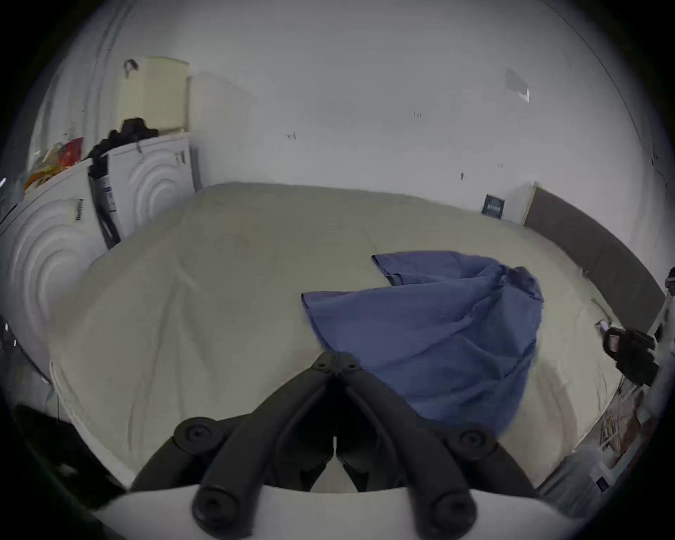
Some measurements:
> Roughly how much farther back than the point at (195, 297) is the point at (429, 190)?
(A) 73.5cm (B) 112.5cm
(A) 73.5cm
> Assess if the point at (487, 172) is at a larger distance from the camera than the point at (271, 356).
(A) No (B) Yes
(B) Yes
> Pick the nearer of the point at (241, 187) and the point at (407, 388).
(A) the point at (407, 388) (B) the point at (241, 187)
(A) the point at (407, 388)
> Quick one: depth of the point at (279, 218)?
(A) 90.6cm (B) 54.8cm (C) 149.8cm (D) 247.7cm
(B) 54.8cm
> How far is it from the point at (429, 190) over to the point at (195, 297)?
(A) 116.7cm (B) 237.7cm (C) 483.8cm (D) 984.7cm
(A) 116.7cm
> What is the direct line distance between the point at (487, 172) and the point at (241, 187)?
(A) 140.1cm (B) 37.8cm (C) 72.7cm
(A) 140.1cm
